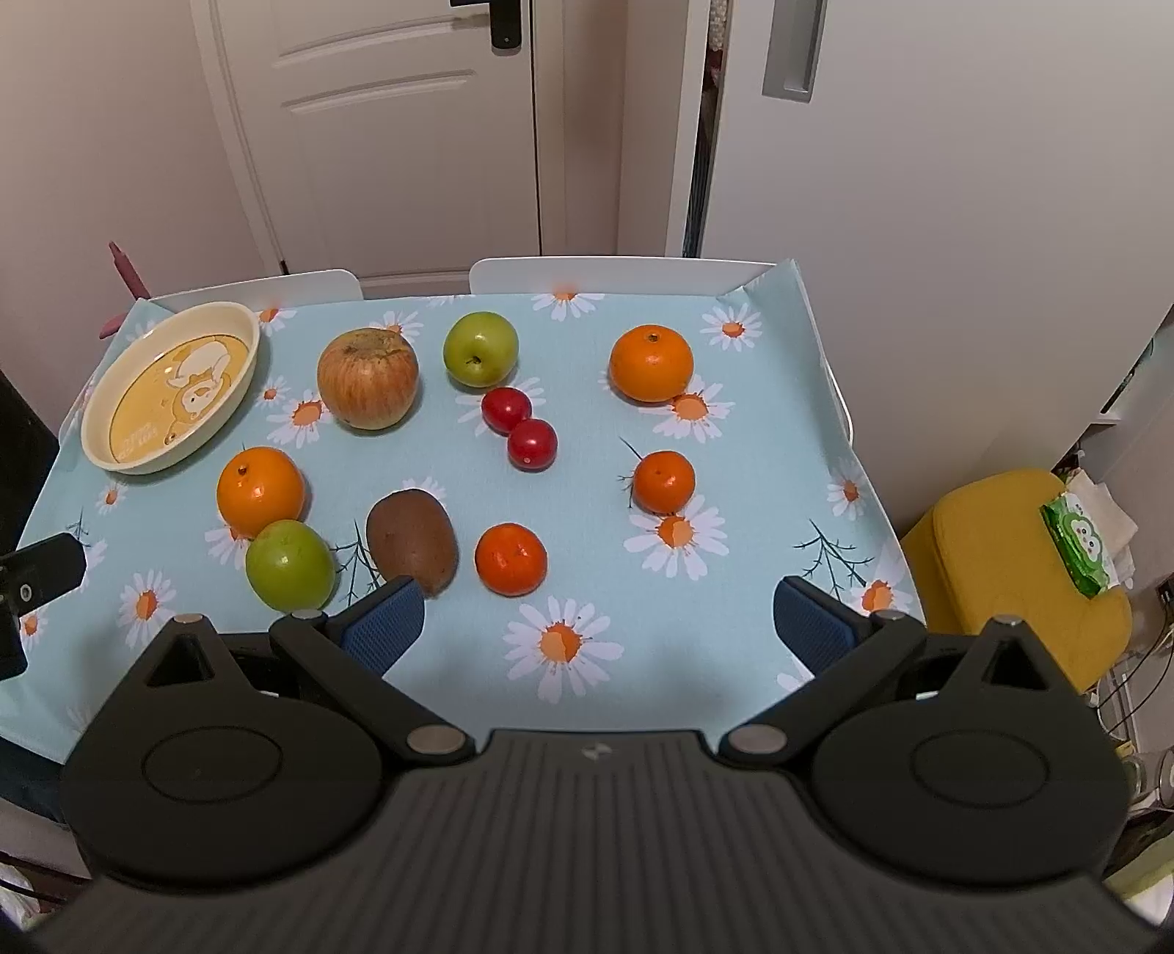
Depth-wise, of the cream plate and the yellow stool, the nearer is the cream plate.
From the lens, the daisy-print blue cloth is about 28.6 centimeters away.
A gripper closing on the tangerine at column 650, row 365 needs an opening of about 5.8 centimeters.
